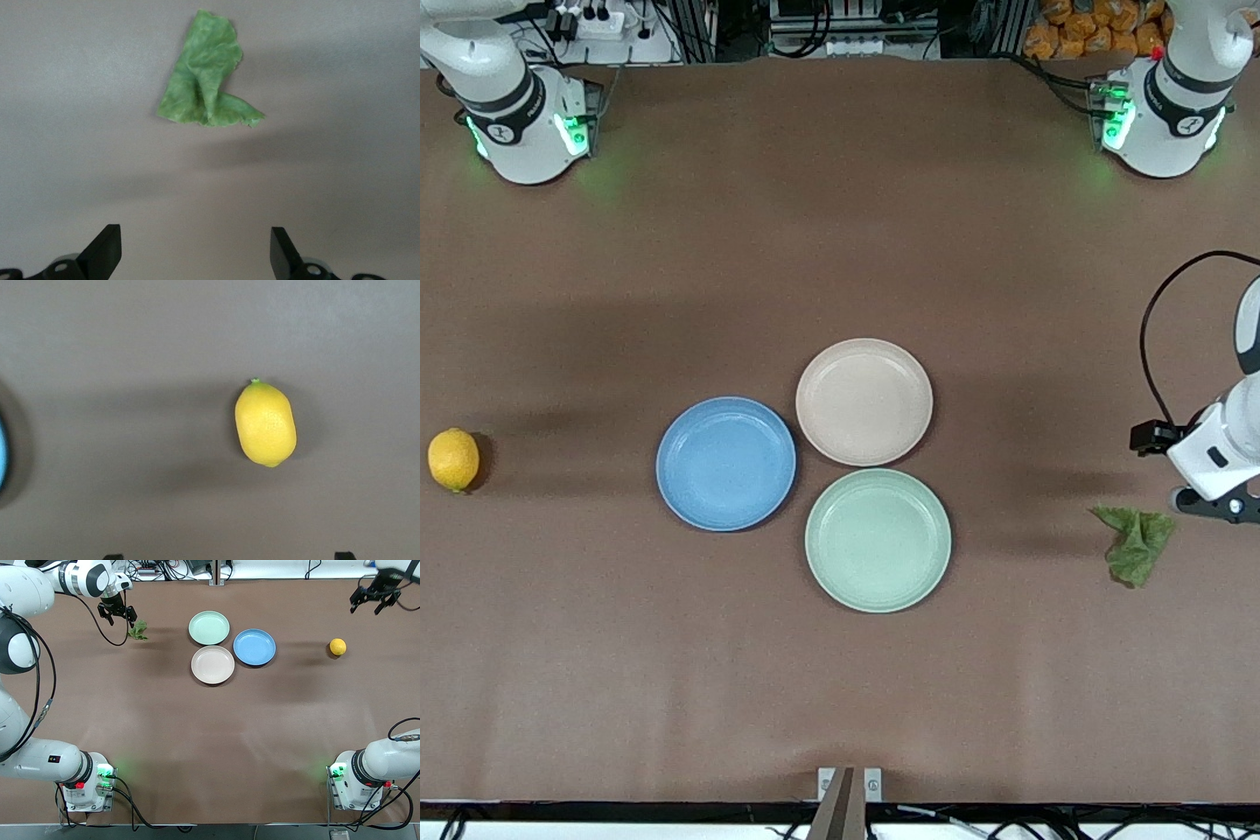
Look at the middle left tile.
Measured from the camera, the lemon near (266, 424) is 35.1 centimeters away.
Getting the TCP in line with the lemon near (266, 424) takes 2.5 centimeters to the right and 4.1 centimeters up.
